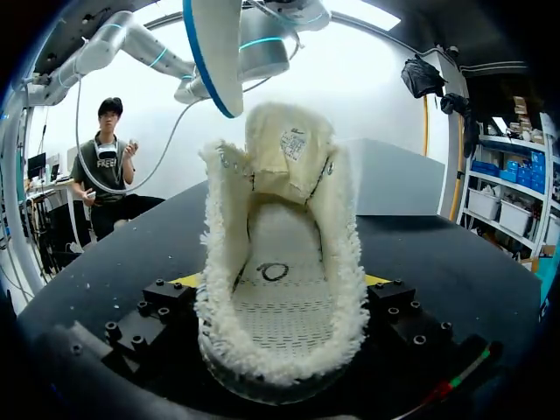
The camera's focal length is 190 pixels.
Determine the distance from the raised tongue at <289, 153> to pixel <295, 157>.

Approx. 0.007 metres.

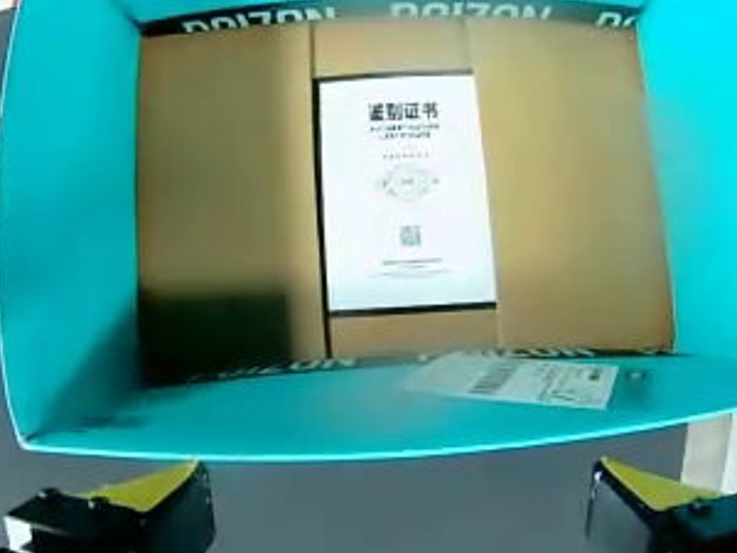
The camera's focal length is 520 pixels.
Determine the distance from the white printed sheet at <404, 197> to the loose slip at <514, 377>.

Approx. 0.147 metres.

